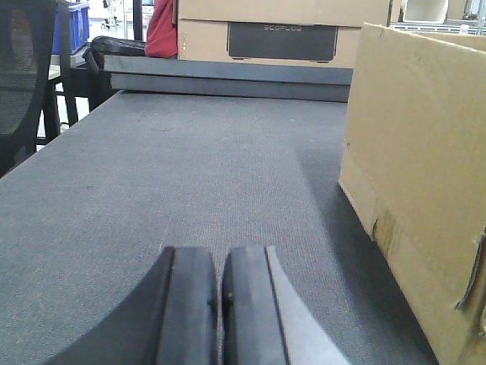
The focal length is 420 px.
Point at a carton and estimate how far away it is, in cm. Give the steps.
Location: (416, 179)
Edges: (415, 34), (415, 315)
Size in the image = 315 - 34 = 281 px
True size ~ 21.5 cm
Depth = focal length * true size / size in the image = 420 * 21.5 / 281 = 32.1 cm
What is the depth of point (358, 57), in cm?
46.6
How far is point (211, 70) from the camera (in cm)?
94.8
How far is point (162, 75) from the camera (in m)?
0.96
